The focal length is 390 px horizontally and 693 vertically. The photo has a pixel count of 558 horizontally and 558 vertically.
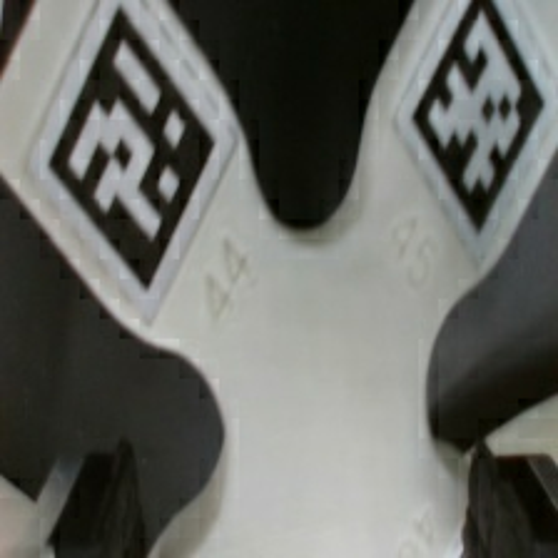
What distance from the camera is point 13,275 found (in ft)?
0.423

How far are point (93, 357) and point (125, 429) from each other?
20 mm

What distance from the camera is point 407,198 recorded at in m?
0.103

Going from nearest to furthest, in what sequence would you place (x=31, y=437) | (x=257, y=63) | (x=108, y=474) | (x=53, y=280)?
(x=108, y=474), (x=257, y=63), (x=53, y=280), (x=31, y=437)

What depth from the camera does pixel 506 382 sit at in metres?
0.117

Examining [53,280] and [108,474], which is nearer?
[108,474]

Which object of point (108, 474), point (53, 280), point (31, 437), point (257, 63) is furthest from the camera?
point (31, 437)

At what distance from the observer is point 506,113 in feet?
0.309

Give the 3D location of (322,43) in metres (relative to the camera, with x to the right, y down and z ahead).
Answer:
(0.009, -0.031, 0.094)

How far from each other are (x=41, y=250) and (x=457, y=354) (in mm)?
129

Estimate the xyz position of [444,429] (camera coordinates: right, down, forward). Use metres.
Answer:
(0.046, 0.025, 0.111)

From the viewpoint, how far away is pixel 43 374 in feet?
0.463

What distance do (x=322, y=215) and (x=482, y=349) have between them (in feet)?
0.182

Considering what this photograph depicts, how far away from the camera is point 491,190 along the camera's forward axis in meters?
0.100

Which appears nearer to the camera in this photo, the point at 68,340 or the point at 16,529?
the point at 68,340

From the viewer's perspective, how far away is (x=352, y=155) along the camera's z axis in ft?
0.334

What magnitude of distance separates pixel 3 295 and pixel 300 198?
0.104 metres

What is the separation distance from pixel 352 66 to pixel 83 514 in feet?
0.256

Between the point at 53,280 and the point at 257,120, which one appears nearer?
the point at 257,120

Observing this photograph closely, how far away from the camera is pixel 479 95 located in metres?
0.094

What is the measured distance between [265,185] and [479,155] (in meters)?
0.053

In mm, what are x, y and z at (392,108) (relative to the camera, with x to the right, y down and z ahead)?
(27, -23, 96)

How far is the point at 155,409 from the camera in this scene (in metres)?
0.139
